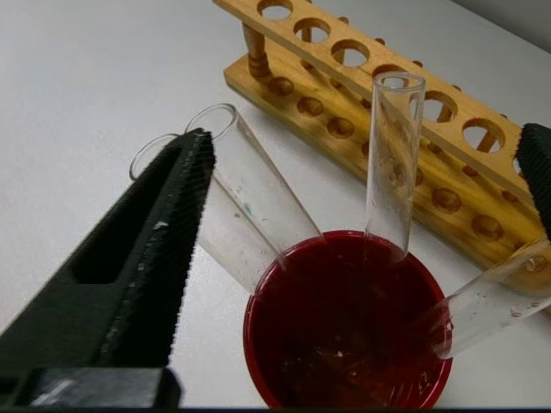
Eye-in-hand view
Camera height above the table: 0.272 metres
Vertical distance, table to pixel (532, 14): 0.022 metres
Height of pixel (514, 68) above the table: 0.000 metres
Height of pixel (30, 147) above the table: 0.000 metres
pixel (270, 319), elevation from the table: 0.076 metres
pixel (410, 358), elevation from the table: 0.068 metres
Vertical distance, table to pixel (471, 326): 0.105 metres
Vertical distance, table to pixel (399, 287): 0.079 metres
